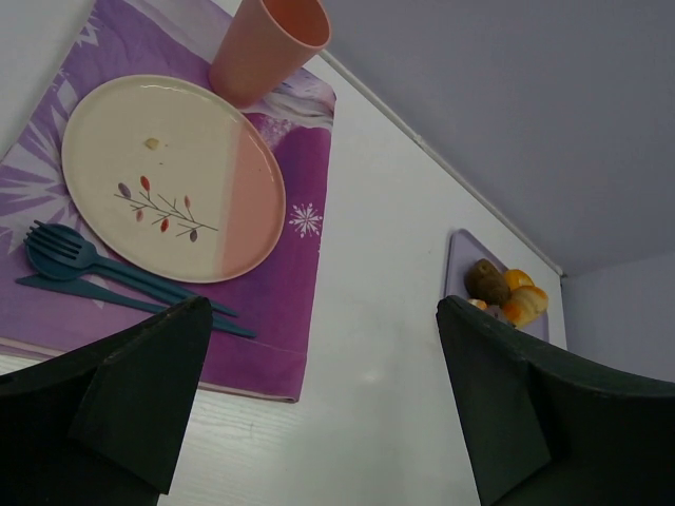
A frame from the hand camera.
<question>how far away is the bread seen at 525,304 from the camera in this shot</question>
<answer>Depth: 597 millimetres.</answer>
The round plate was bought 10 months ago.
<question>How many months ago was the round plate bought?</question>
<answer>10 months ago</answer>
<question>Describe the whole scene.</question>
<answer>A white table holds a purple snowflake-patterned cloth set with a round cream and pink plate, a pink cup and dark teal cutlery. Off to the right, a small purple tray holds several food-like items. Two dark gripper fingers reach in from the bottom of the view.</answer>
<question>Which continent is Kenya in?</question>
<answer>Africa</answer>
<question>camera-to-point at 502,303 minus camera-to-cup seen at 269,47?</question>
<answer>Approximately 236 millimetres.</answer>
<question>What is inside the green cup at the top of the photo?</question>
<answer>The cup is pink, not green, and its contents can't be made out.</answer>
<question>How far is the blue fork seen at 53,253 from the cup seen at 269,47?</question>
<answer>That's roughly 253 millimetres.</answer>
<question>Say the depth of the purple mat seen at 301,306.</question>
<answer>The purple mat seen at 301,306 sits about 429 millimetres away.</answer>
